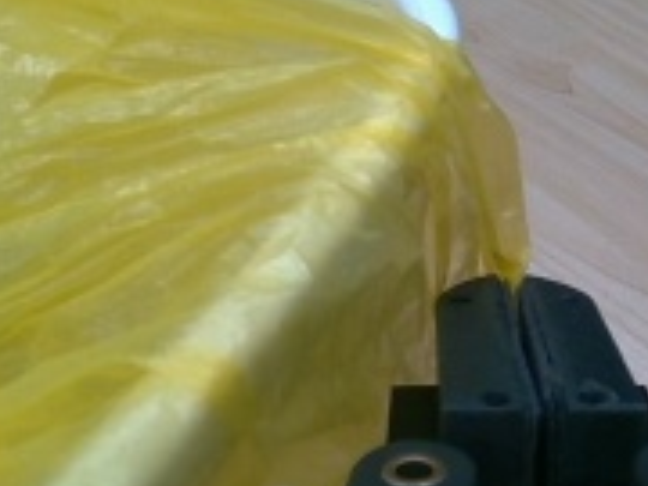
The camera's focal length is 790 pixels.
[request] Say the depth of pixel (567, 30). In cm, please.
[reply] Around 40.3 cm.
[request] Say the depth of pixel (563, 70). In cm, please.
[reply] Around 37.4 cm.
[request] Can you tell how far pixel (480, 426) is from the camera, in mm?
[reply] Around 73 mm.
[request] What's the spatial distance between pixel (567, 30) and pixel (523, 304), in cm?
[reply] Around 34.2 cm.
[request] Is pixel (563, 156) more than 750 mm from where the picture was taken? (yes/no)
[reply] No.
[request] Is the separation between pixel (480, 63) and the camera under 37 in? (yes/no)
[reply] Yes.
